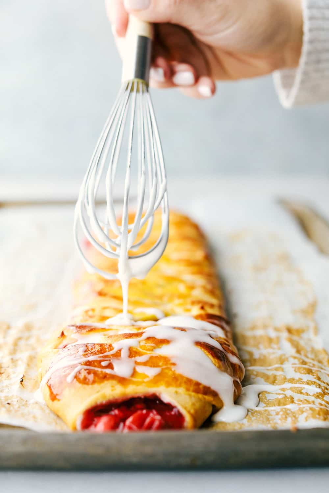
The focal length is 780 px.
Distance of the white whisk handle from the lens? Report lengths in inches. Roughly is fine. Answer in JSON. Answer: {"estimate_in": 20}
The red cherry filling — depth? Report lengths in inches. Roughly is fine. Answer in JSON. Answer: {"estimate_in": 16}
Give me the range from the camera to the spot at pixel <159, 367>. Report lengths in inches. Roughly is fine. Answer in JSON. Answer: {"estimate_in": 17}
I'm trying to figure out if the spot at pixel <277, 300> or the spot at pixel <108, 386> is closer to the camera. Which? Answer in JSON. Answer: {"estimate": "spot at pixel <108, 386>"}
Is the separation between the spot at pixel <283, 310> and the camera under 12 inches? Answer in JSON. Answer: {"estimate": false}
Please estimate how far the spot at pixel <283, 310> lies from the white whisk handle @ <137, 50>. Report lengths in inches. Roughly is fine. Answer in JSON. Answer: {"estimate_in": 9}
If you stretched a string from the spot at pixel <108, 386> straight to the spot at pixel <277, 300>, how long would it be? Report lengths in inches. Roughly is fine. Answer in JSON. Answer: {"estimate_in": 8}
